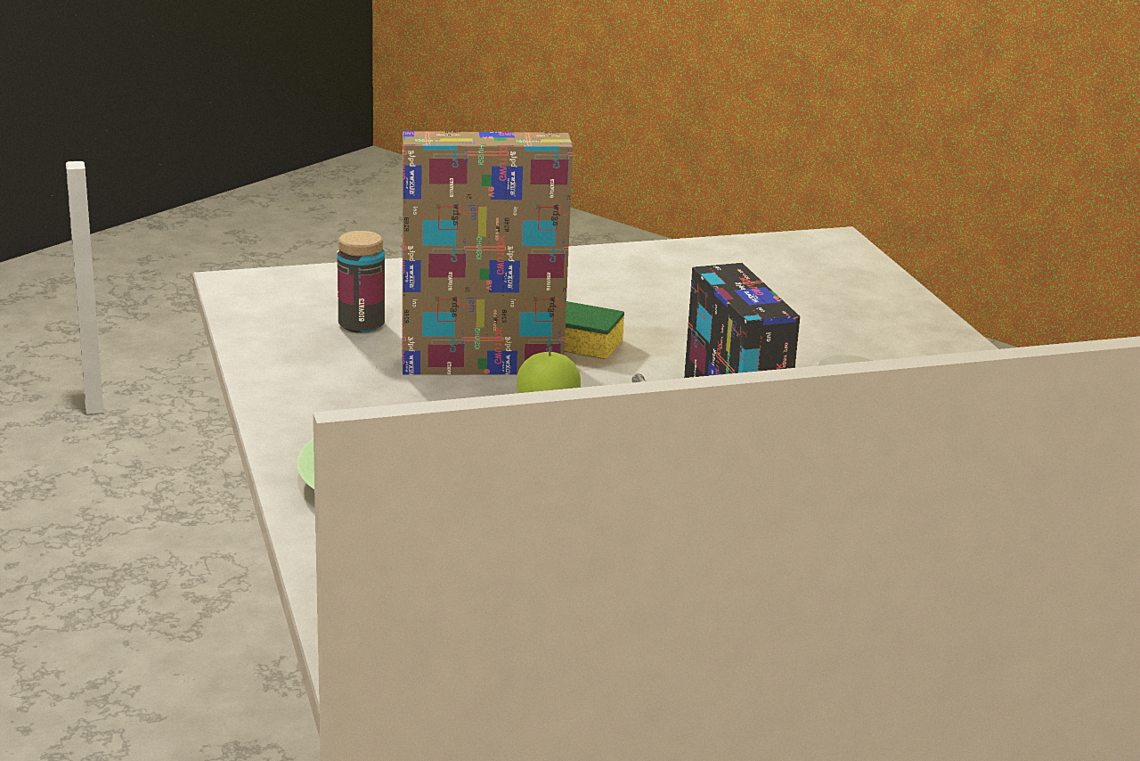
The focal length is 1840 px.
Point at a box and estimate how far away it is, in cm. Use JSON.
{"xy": [484, 249], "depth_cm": 222.1}
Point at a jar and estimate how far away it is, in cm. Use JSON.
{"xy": [361, 282], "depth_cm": 235.6}
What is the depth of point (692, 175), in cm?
478.6
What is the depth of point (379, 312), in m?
2.39
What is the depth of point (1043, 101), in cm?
410.4
